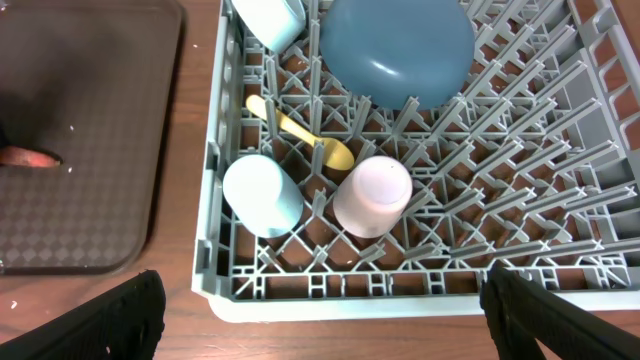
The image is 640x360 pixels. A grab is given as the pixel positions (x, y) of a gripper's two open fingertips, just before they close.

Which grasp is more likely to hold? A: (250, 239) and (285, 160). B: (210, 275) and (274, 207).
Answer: A

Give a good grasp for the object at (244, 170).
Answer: [[224, 216], [301, 180]]

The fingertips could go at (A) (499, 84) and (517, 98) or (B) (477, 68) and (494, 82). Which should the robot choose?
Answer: B

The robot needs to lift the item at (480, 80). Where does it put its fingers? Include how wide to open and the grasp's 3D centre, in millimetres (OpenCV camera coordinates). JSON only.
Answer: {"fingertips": [[472, 70], [493, 87]], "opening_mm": 35, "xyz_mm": [217, -130, 423]}

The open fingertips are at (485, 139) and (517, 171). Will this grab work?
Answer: Yes

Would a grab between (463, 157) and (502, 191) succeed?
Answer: No

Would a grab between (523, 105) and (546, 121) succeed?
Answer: Yes

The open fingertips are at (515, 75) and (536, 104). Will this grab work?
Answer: No

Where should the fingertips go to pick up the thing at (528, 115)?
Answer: [[523, 108], [540, 124]]

